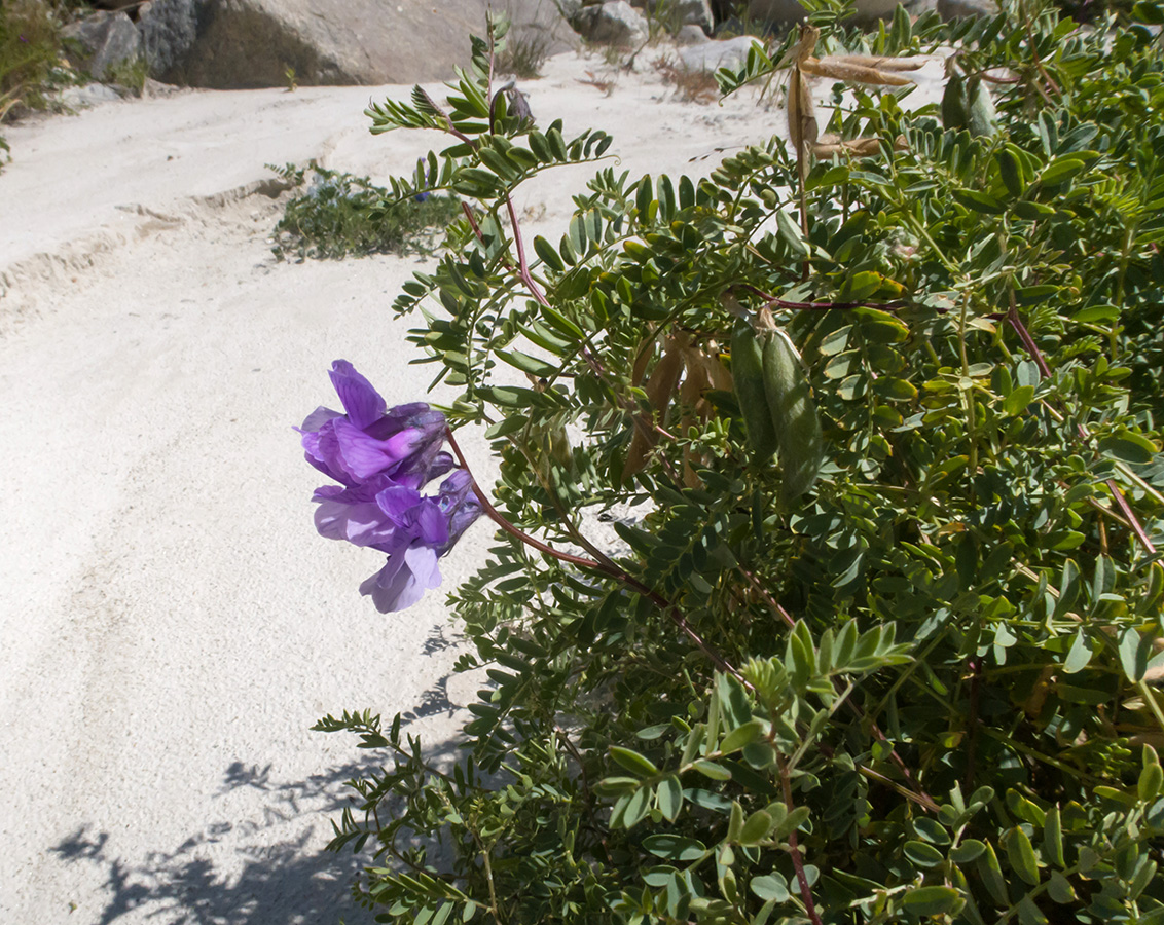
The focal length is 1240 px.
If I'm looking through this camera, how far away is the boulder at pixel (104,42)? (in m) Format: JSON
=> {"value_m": 2.896}
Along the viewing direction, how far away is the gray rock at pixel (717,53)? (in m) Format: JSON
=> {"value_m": 2.744}
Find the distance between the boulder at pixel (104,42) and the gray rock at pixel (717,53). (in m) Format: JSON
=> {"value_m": 1.423}
